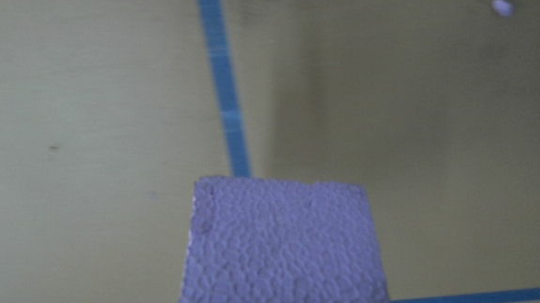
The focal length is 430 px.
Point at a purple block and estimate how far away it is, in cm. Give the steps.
Location: (284, 297)
Opposite edges: (184, 277), (385, 277)
Size in pixels = 385 - 184 = 201 px
Actual size ≈ 5.6 cm
Distance = focal length × actual size / size in pixels = 430 × 5.6 / 201 = 12.0 cm
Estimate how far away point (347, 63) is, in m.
0.197
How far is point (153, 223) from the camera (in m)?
0.242
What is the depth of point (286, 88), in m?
0.203
